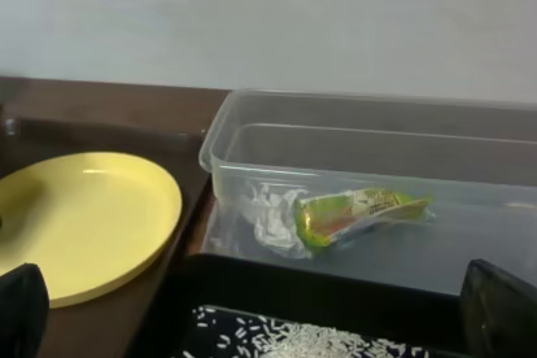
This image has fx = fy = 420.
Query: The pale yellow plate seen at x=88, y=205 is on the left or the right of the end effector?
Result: Hmm, left.
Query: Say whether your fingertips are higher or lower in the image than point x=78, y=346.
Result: In the image, the fingertips appear higher than point x=78, y=346.
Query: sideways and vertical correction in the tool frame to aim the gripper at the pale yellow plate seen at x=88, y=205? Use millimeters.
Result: It's 144 millimeters to the left and 136 millimeters down.
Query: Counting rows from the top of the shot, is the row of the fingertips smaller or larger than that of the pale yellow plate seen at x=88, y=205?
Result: The row number is larger for the fingertips.
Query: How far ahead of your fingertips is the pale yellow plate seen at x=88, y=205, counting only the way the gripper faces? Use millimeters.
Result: Roughly 251 millimeters.
